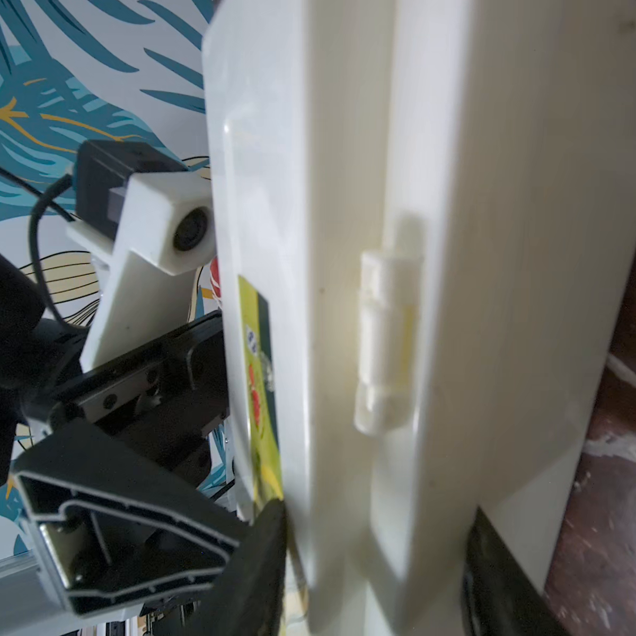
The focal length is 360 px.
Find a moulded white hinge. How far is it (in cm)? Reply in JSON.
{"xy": [388, 342], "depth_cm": 6.2}
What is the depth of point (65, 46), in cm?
44.1
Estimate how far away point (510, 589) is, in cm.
6.4
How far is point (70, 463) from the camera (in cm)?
10.8
